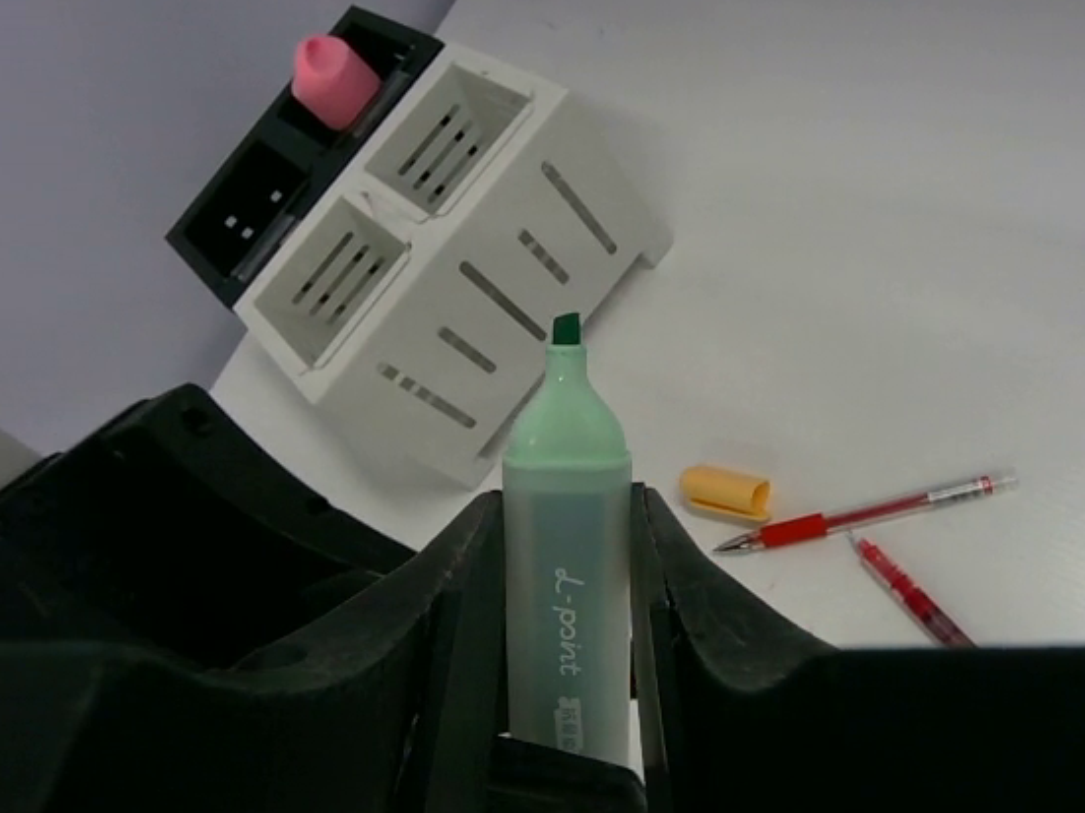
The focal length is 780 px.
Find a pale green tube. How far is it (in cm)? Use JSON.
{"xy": [568, 463], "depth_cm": 13.5}
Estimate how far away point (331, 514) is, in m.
0.169
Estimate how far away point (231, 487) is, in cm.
15.4
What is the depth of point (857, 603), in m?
0.336
